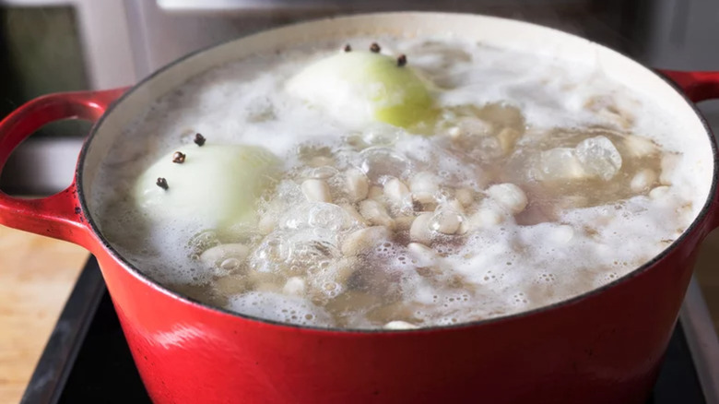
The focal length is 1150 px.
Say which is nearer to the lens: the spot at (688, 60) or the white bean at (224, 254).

the white bean at (224, 254)

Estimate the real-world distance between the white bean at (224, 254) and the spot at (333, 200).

5.6 centimetres

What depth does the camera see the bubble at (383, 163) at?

51.3 centimetres

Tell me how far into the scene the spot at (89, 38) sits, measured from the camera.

73.9 centimetres

